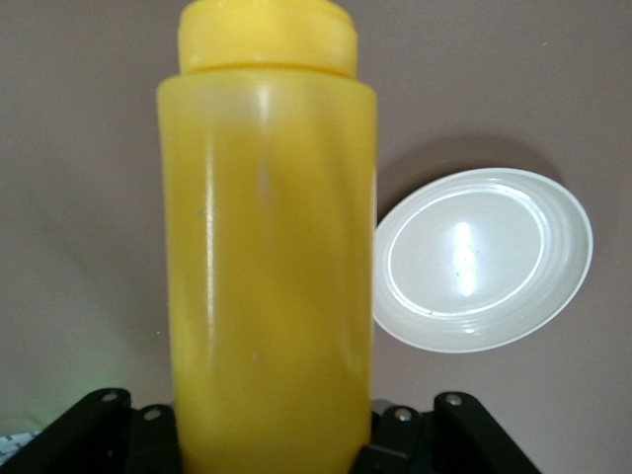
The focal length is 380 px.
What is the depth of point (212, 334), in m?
0.07
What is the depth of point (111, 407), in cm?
9.4
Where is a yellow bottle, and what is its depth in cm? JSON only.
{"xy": [267, 113], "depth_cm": 6.8}
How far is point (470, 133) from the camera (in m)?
0.30
